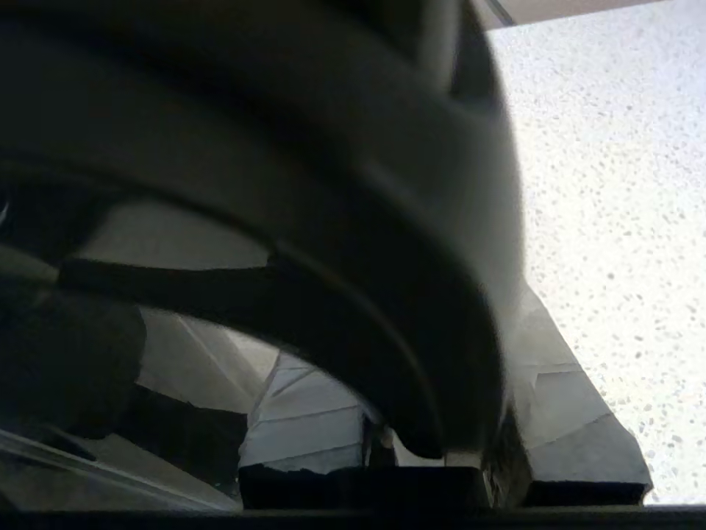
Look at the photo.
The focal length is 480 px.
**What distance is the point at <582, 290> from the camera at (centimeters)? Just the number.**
24.9

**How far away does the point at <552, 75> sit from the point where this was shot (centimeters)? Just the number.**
35.9

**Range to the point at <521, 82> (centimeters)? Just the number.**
35.6

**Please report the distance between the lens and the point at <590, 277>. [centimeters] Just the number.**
25.3

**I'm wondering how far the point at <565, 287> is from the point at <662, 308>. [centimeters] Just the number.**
5.0

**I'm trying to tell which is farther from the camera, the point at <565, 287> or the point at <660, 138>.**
point at <660, 138>

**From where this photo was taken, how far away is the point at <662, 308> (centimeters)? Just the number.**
24.0

